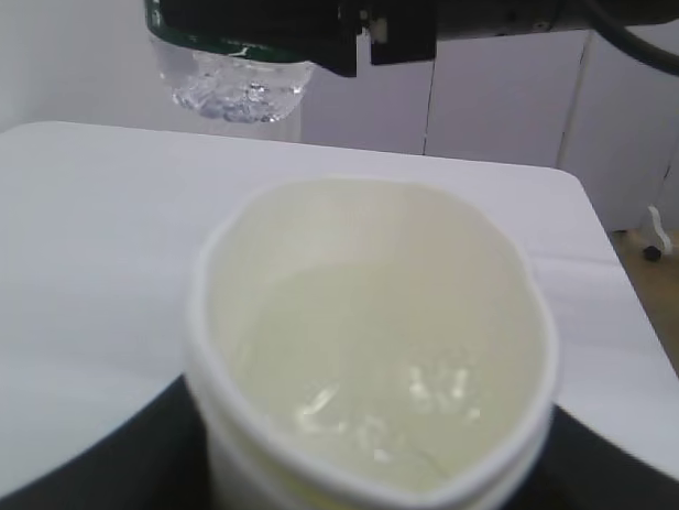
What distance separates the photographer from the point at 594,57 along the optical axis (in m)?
1.414

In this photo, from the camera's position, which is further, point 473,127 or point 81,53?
point 473,127

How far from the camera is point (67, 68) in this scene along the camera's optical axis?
2.027ft

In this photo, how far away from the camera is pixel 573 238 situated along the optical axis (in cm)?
41.4

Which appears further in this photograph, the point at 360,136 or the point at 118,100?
the point at 360,136

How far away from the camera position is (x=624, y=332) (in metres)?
0.319

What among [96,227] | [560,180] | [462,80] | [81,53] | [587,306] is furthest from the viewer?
[462,80]

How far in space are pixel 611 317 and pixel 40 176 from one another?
0.464 metres

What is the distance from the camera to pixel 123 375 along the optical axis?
276 millimetres

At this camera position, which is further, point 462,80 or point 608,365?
point 462,80

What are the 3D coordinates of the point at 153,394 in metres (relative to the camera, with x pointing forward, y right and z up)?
(0.266, -0.090, -0.067)

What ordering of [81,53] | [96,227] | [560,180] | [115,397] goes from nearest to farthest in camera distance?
[115,397]
[96,227]
[560,180]
[81,53]

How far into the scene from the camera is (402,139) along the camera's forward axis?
150.4cm

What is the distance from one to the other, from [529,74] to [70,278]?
4.480ft

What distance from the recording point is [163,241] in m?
0.390

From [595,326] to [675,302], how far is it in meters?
1.410

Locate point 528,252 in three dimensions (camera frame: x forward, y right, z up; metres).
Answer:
(0.391, 0.136, 0.002)

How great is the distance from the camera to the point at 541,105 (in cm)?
147.5

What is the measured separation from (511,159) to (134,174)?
50.31 inches

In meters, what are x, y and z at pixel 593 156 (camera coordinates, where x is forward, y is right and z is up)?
(1.571, 0.736, 0.284)

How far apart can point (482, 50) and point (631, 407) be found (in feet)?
4.227

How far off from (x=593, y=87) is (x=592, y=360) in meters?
1.381

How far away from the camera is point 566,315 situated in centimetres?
33.0
